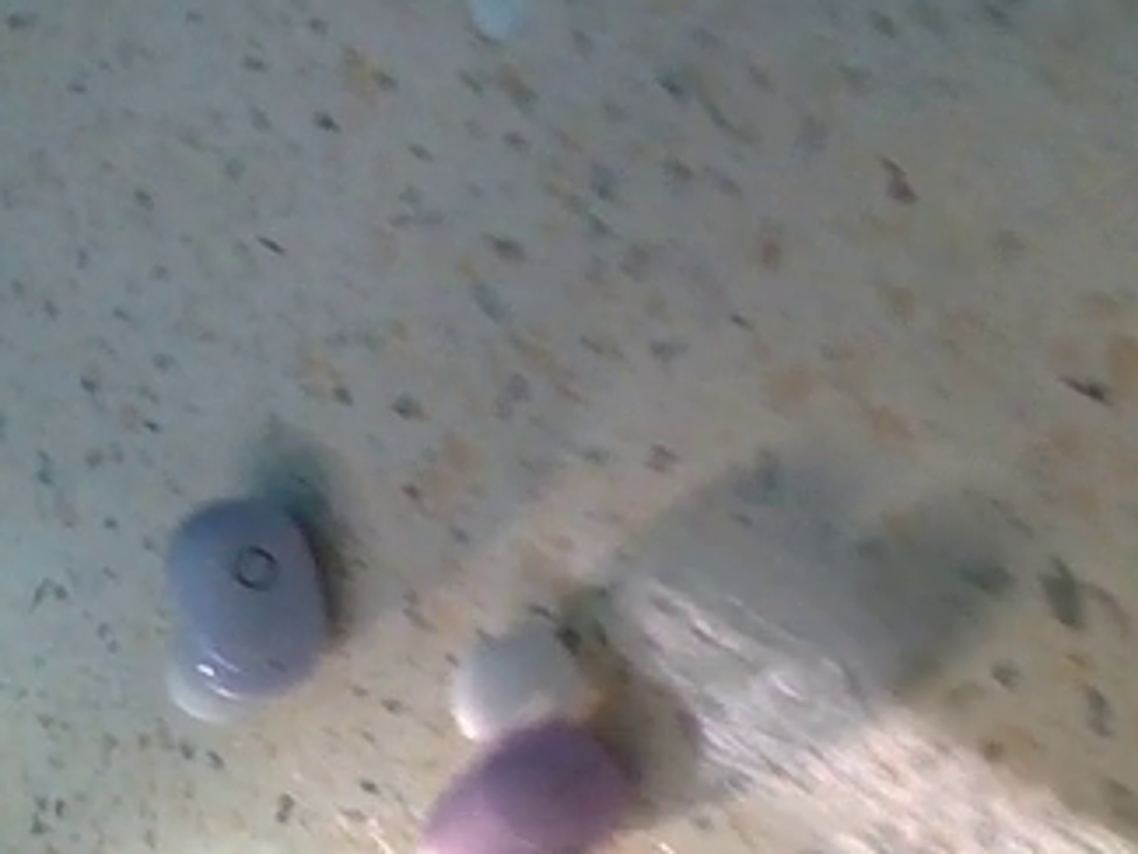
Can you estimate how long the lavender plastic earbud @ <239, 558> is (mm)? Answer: 23 mm.
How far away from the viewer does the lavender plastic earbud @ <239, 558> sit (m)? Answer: 0.141 m.
